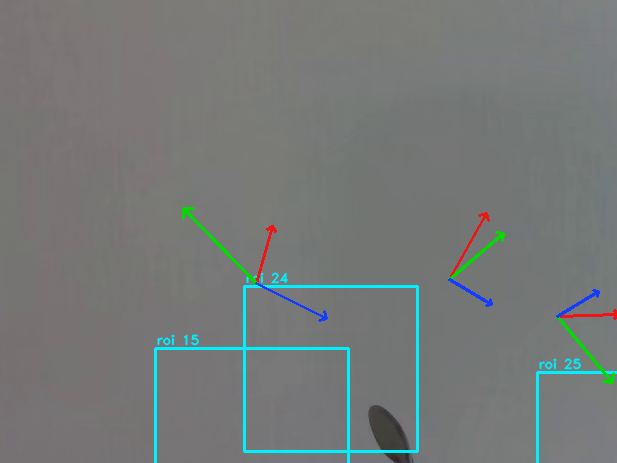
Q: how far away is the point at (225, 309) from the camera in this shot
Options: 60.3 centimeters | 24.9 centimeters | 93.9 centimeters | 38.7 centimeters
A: 38.7 centimeters
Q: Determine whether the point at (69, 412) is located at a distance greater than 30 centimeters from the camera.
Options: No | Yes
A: Yes
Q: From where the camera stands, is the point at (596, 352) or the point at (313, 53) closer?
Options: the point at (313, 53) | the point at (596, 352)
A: the point at (313, 53)
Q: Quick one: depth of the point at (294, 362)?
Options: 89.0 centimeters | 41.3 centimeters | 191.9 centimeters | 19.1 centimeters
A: 41.3 centimeters
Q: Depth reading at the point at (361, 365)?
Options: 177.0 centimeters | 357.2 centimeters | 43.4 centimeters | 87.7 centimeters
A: 43.4 centimeters
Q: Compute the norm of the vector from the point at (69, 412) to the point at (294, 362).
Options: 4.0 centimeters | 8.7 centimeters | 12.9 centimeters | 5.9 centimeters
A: 12.9 centimeters
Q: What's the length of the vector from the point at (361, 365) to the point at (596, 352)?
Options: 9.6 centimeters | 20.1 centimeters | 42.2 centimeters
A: 20.1 centimeters
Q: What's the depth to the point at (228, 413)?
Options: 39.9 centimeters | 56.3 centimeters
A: 39.9 centimeters
